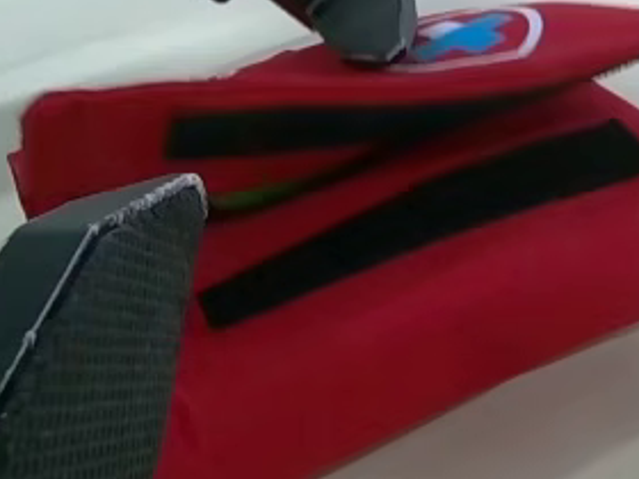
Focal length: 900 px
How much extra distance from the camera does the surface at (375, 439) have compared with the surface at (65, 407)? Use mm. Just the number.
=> 149
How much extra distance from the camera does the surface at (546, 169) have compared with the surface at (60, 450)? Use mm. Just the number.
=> 172
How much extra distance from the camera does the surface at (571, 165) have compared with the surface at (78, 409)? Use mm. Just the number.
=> 169
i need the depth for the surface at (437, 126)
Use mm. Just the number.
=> 256
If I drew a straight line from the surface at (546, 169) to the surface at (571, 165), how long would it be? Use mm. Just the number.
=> 7
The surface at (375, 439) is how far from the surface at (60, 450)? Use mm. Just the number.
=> 156
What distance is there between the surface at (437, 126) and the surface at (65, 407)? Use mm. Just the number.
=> 198
